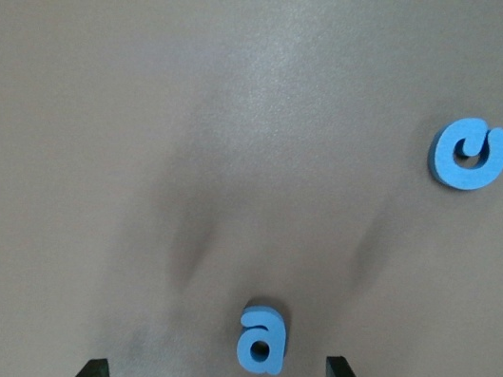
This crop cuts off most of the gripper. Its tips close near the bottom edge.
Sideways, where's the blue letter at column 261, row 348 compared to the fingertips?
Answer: Right 0.02 m
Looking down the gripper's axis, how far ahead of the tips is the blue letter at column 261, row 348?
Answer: 0.03 m
